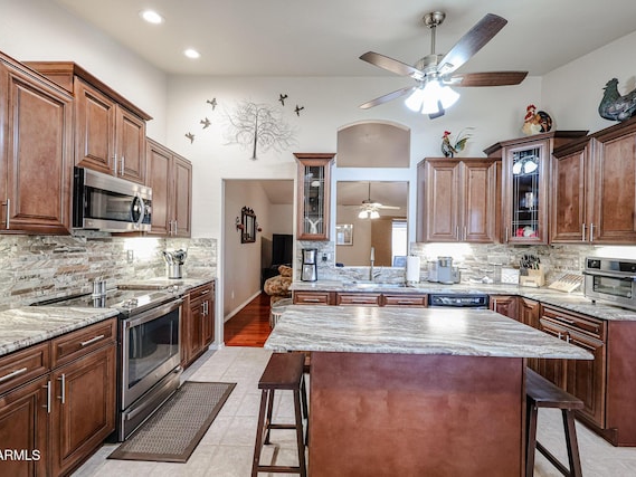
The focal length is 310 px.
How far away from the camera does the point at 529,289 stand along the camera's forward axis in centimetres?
335

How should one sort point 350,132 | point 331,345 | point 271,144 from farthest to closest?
point 350,132 → point 271,144 → point 331,345

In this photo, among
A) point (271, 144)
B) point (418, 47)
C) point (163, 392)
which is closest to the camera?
point (163, 392)

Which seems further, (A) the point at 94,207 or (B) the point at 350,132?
(B) the point at 350,132

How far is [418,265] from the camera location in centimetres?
372

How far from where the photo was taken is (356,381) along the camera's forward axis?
161 centimetres

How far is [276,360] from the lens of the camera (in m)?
1.99

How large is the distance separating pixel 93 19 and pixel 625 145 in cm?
469

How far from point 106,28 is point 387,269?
155 inches

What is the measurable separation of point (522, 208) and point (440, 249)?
98 cm

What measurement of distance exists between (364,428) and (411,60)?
3566 millimetres

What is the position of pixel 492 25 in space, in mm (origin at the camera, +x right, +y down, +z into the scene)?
(920, -1127, 1648)

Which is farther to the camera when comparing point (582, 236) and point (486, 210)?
point (486, 210)

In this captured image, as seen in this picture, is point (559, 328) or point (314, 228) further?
point (314, 228)

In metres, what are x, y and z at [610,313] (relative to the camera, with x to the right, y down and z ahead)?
(2.15, 0.55, 2.29)

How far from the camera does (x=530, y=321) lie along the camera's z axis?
3043 mm

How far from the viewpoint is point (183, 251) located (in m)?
3.80

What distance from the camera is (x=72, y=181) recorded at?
6.92ft

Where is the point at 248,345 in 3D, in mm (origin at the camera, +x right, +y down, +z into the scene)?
(-926, 1435, 4166)

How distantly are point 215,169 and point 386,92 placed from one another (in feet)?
7.85

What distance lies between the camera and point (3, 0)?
2186mm

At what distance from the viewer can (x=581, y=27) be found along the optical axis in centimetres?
290

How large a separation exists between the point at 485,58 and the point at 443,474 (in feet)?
12.7
